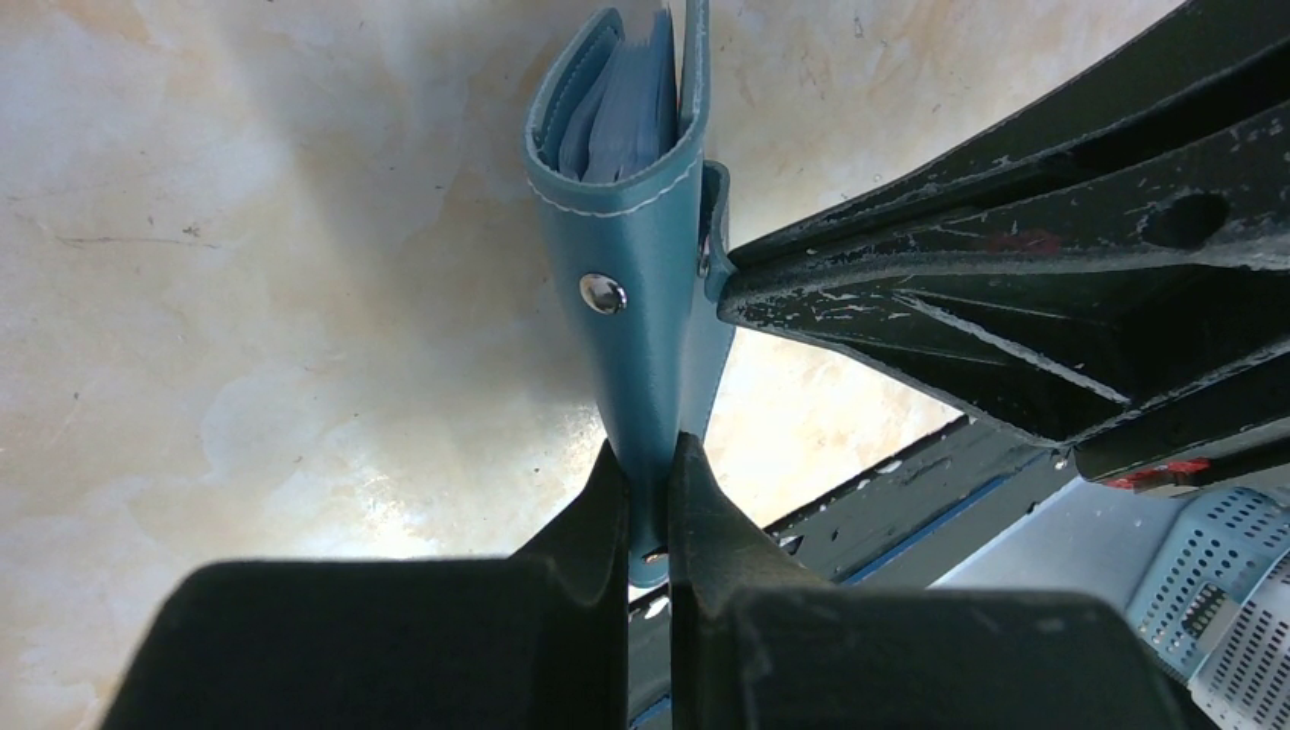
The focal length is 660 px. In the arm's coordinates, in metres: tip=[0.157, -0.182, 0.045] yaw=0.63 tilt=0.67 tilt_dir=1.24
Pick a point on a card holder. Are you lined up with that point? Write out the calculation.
Card holder: pixel (633, 231)
Where the gripper would land if lowered vertically: (581, 380)
Gap right in the image ≈ -0.026 m (measured in the arm's xy plane; from this camera angle, the point appears right of the landing spot)
Gap up in the image ≈ 0.065 m
Image right, in the arm's axes = (cos(yaw), sin(yaw)) = (cos(0.63), sin(0.63)) = (0.808, 0.589)
Image up, in the arm's axes = (-sin(yaw), cos(yaw)) = (-0.589, 0.808)
Move = gap right × image right + gap up × image up = -0.026 × (0.808, 0.589) + 0.065 × (-0.589, 0.808) = (-0.059, 0.037) m
Target = tip + move = (0.157, -0.182) + (-0.059, 0.037) = (0.098, -0.145) m
Distance to move = √((-0.059)² + 0.037²) = 0.070 m
Lined up (within 0.02 m)? 0.070 ≥ 0.02, so no
